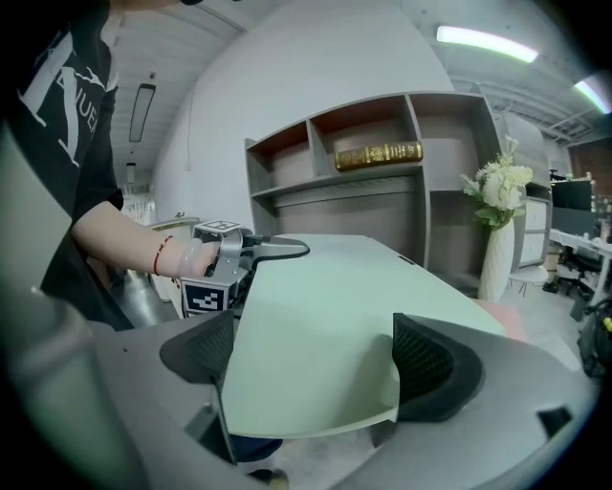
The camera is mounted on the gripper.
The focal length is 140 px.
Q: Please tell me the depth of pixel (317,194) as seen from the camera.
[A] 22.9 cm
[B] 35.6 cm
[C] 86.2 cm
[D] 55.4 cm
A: [D]
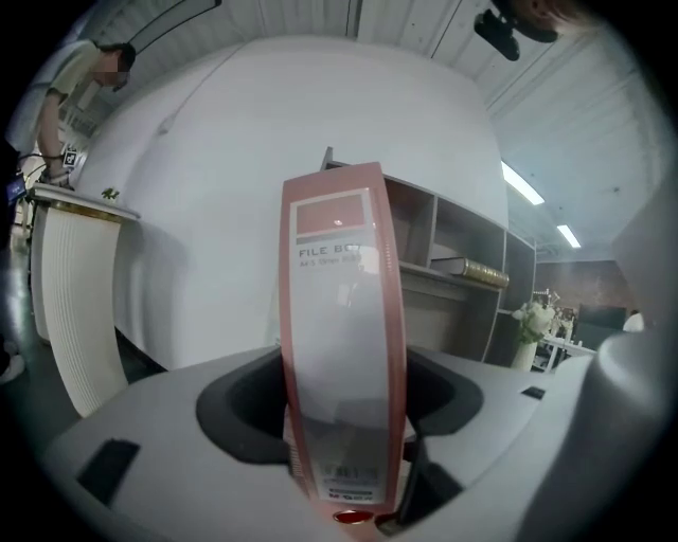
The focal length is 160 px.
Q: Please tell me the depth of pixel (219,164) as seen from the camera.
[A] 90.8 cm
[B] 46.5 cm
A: [B]
